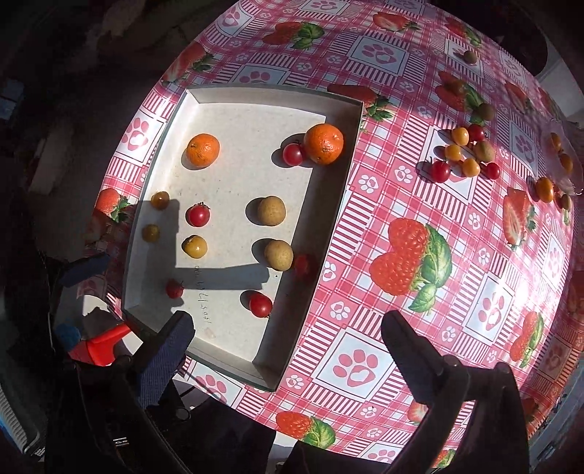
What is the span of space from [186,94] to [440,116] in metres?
0.309

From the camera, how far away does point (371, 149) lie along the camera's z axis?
0.203 meters

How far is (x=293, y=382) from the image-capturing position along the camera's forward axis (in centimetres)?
21.4

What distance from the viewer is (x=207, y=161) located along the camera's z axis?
0.212 meters

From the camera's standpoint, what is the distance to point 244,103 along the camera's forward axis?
225mm

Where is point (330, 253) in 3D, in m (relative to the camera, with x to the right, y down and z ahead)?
(0.042, 0.005, 0.211)

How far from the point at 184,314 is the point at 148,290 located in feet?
0.631

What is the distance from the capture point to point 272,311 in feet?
0.709

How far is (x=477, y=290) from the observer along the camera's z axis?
0.585 feet

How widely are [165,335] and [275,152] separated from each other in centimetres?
19.7

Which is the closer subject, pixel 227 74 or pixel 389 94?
pixel 389 94

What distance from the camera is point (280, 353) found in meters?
0.214

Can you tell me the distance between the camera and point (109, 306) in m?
0.262

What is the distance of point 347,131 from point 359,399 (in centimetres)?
29.0

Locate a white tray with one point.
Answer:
(350, 153)

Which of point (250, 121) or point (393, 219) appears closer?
point (393, 219)

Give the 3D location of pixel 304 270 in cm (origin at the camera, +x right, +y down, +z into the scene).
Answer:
(1.6, 1.9, 19.8)

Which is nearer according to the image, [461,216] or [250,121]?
[461,216]
